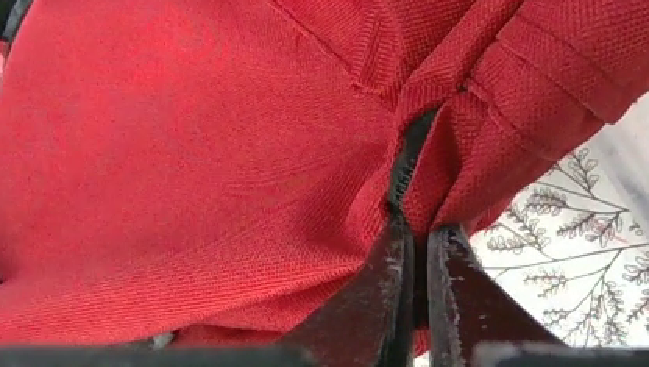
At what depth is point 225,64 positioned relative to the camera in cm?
22.2

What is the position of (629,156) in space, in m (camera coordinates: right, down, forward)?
(0.111, -0.009, 0.233)

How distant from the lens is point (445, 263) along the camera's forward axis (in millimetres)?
109

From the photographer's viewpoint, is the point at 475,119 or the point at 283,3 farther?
the point at 283,3

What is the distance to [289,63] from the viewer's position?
0.205 metres

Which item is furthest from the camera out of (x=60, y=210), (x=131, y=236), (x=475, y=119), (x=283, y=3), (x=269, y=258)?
(x=60, y=210)

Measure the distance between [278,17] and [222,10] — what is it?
0.025 metres

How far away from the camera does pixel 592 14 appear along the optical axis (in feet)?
0.432

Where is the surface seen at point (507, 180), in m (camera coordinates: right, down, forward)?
(0.039, -0.001, 0.138)

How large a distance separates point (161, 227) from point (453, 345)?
16.3 cm

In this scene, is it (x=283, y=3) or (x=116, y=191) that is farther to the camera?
(x=116, y=191)

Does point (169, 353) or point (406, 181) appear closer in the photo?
point (169, 353)

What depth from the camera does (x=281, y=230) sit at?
0.601ft

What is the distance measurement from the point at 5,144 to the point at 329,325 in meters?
0.256

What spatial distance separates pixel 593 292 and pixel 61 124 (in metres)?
0.215

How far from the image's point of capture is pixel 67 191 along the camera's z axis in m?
0.269

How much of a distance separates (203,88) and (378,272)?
0.448 ft

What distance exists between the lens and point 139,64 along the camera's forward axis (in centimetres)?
24.9

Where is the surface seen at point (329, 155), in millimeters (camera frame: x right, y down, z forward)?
(2, -8, 190)

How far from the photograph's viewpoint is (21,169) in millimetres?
293

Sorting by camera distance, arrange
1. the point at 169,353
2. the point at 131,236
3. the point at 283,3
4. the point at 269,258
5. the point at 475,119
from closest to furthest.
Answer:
the point at 169,353
the point at 475,119
the point at 269,258
the point at 283,3
the point at 131,236

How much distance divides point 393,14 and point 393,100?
0.022 metres

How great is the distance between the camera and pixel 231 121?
0.217 m
